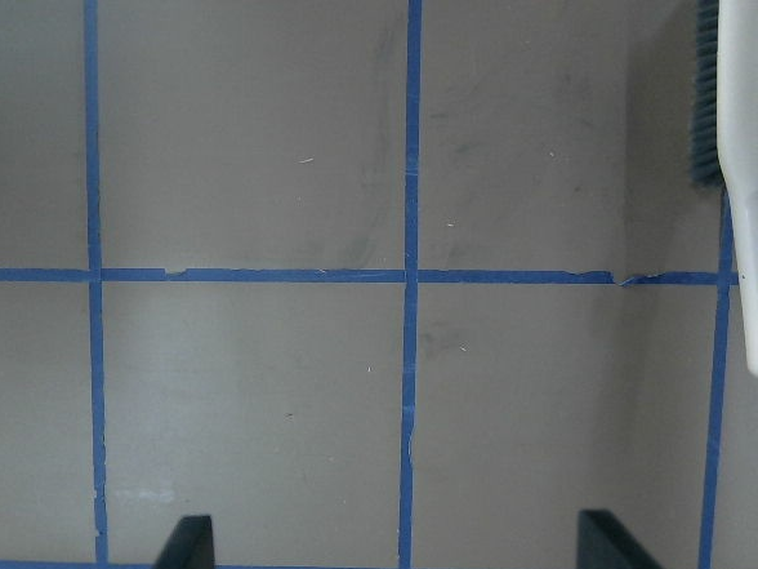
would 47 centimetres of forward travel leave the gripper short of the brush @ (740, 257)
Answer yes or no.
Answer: No.
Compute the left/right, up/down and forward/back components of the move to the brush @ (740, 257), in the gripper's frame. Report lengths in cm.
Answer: Right: 24.3 centimetres, then up: 6.9 centimetres, then forward: 24.2 centimetres.
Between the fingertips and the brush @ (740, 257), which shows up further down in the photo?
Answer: The fingertips.
